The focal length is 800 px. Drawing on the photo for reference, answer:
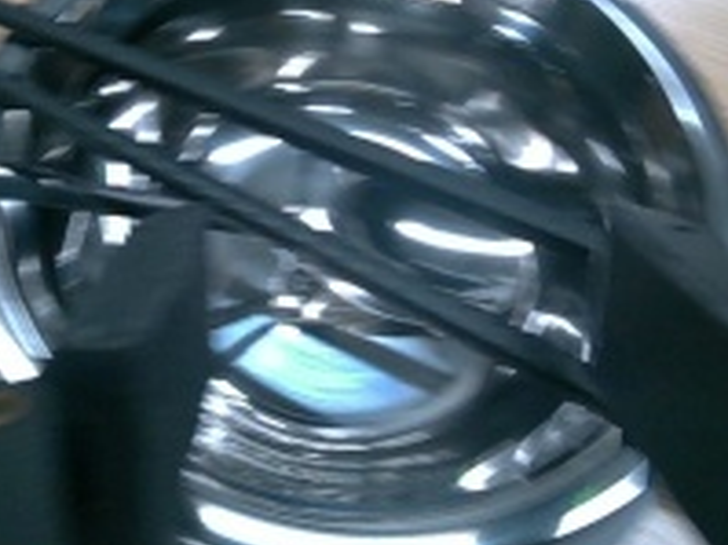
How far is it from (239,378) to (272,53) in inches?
2.87

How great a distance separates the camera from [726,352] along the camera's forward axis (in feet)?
0.25

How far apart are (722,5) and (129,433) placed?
22.8 cm

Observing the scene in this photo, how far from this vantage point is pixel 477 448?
148mm

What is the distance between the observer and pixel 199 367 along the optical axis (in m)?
0.09

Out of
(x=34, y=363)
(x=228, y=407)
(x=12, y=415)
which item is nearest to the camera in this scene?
(x=12, y=415)

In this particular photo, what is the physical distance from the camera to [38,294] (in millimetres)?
124

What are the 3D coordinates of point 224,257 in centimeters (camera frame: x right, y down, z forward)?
(-3.0, -0.3, 17.1)

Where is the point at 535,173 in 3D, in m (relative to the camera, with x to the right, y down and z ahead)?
(0.037, -0.022, 0.174)

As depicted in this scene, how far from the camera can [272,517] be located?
11.3 cm

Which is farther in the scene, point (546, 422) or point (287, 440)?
point (287, 440)

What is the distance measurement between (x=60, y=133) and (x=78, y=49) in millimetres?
15

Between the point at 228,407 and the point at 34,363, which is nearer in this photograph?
the point at 34,363

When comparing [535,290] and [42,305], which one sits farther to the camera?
[535,290]

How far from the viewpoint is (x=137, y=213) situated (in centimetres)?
12.7

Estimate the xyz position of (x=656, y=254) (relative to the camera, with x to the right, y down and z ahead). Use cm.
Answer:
(3.2, -0.2, 8.9)

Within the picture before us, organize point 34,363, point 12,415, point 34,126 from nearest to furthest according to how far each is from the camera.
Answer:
point 12,415 < point 34,363 < point 34,126

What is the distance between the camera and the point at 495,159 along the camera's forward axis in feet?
0.58

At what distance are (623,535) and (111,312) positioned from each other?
4.91 inches

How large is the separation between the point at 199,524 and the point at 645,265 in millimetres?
68

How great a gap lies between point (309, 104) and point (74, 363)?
0.407 ft

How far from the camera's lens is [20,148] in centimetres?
13.3

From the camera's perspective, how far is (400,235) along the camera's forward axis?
0.542 feet
